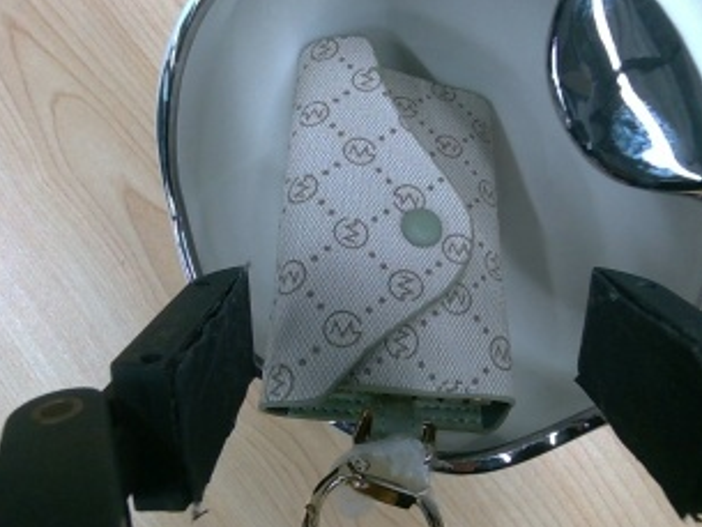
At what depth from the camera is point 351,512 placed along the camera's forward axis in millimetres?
208

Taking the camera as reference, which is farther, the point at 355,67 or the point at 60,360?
the point at 60,360

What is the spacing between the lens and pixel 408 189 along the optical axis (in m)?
0.128

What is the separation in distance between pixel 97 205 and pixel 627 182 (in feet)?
0.599

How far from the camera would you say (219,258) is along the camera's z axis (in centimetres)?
13.6

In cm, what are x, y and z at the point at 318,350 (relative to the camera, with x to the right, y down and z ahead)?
(-0.7, 1.9, 11.0)

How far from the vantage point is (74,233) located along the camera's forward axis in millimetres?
196

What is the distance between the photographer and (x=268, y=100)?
0.479 feet

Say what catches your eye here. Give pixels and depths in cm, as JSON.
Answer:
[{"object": "patterned key pouch", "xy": [387, 238], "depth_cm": 12.2}, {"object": "dish", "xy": [233, 139], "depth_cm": 13.9}]

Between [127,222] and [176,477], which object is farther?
[127,222]

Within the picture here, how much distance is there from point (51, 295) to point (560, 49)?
0.642 ft

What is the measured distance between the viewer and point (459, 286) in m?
0.126

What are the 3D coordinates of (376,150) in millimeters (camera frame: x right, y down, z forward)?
(7, -30, 132)

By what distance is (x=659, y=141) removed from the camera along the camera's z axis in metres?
0.079

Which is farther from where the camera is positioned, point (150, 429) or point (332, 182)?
point (332, 182)

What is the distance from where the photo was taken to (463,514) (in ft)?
0.687

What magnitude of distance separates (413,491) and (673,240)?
7.1cm

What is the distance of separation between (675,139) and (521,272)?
0.251ft
